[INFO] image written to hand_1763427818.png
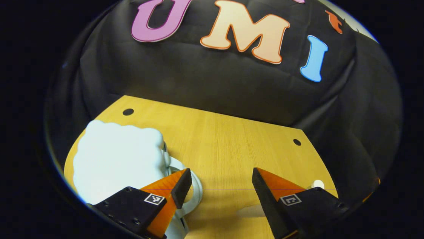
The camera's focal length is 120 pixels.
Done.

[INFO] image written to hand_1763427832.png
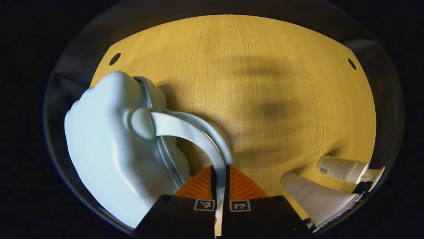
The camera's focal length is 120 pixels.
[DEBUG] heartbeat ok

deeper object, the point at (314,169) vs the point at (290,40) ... the point at (290,40)
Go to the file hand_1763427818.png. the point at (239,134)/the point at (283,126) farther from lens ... the point at (283,126)
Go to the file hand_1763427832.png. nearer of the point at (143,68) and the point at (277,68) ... the point at (277,68)
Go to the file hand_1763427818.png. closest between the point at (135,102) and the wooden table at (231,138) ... the wooden table at (231,138)
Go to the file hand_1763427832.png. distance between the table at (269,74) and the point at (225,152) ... 16.5 cm
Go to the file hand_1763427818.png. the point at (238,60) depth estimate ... 42.8 cm
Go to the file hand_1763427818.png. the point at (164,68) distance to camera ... 46.8 cm
